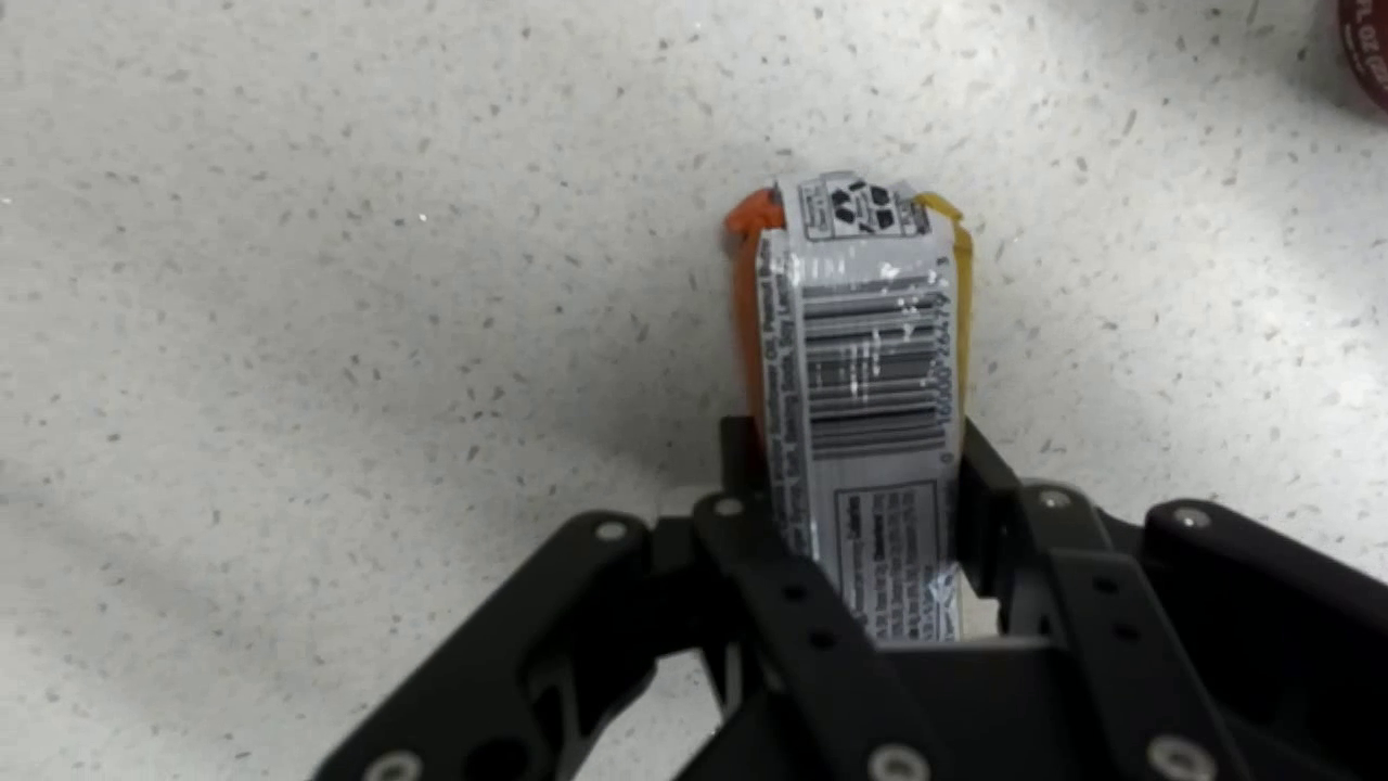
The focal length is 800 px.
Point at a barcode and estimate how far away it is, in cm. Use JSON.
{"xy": [879, 354], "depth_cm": 14.0}
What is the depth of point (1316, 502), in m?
0.175
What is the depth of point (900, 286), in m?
0.139
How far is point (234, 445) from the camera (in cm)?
18.9
